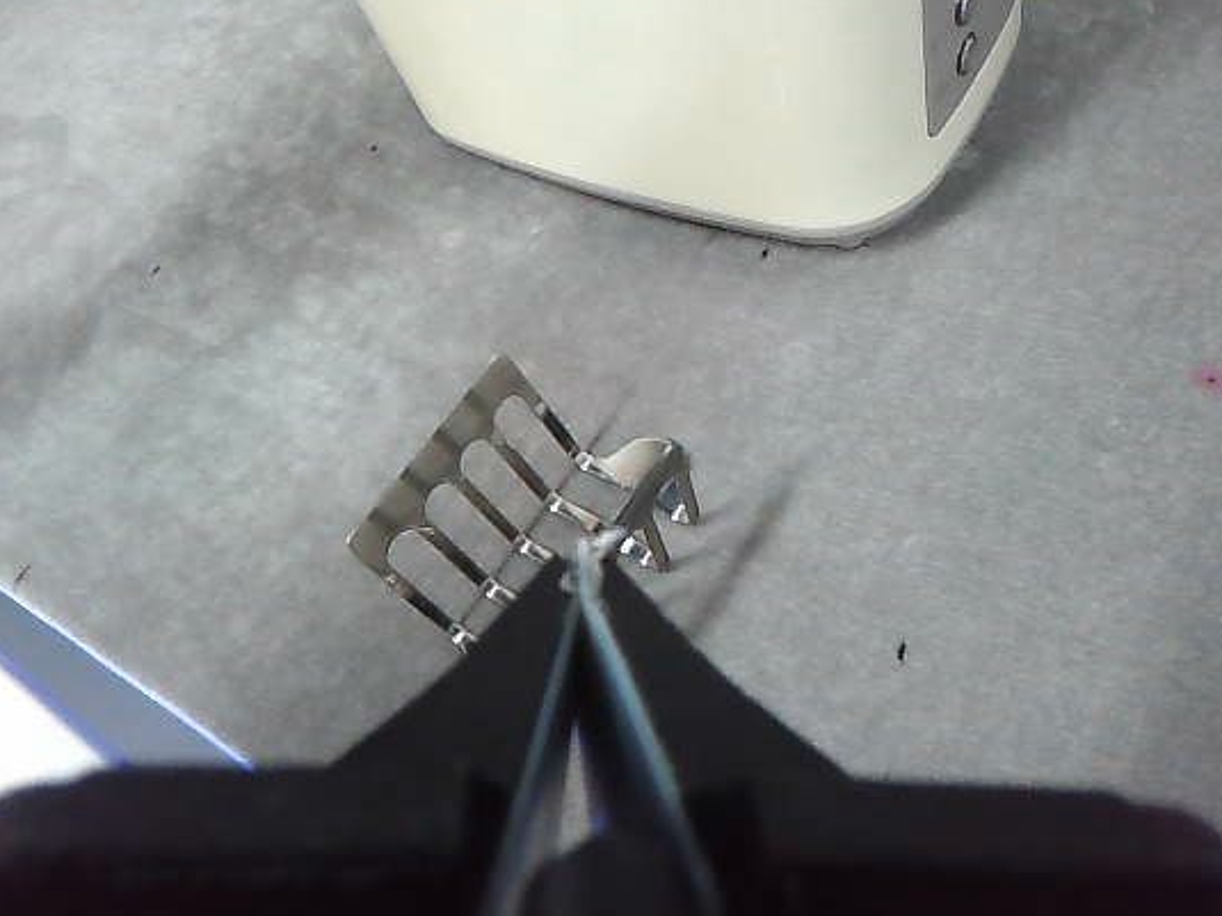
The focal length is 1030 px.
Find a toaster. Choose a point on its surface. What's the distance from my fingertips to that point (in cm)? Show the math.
Where the fingertips would meet: at (597, 574), depth ≈ 13.4 cm
Toaster: at (750, 30), depth ≈ 30.6 cm
Ahead = object depth − fingertip depth = 30.6 − 13.4 = 17.2 cm
Right of the fingertips ≈ 4.5 cm
Down from the fingertips ≈ -12.8 cm
Straight-line distance = √(ahead² + right² + down²) = √(17.2² + 4.5² + (-12.8)²) = 21.9 cm
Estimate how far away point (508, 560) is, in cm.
36.5
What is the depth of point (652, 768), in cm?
8.3
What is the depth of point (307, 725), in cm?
35.4
